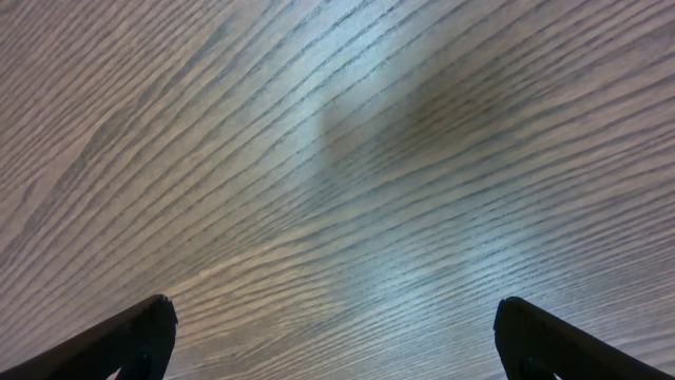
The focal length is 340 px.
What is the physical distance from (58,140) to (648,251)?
37.3cm

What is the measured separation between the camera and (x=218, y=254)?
243 millimetres

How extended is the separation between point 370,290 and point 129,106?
0.643 ft

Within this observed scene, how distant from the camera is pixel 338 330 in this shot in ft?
0.815

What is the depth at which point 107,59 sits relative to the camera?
0.673 ft

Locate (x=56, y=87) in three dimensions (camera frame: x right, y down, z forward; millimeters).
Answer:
(-179, -65, 218)

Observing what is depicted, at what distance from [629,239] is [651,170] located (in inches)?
1.57

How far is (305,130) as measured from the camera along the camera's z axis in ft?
0.653

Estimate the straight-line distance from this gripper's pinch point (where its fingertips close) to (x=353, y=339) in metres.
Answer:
0.172

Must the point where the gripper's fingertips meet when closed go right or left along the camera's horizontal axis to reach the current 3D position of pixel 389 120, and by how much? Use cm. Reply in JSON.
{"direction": "right", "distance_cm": 3.1}

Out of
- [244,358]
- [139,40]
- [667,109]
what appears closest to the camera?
[667,109]

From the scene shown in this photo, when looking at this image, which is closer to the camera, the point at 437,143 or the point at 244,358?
the point at 437,143

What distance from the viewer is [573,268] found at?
0.200 m

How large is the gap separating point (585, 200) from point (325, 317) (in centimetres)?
17.8

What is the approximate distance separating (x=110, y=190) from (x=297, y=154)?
142 millimetres

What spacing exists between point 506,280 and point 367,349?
4.33 inches

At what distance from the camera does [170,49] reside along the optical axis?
196mm

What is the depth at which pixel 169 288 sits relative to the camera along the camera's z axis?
26.3 centimetres

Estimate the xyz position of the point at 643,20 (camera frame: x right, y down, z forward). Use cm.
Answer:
(14.0, -7.6, 15.3)

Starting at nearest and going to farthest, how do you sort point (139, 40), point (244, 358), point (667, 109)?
point (667, 109) → point (139, 40) → point (244, 358)

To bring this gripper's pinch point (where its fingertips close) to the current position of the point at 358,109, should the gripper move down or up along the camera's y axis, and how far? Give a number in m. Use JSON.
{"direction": "up", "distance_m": 0.079}

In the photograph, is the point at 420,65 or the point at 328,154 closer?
the point at 420,65

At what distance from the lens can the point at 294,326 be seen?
254 mm

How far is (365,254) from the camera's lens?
0.728ft

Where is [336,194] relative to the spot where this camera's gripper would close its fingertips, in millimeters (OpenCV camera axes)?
(2, -31, 115)

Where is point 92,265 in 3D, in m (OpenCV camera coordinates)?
(-0.192, 0.061, 0.269)
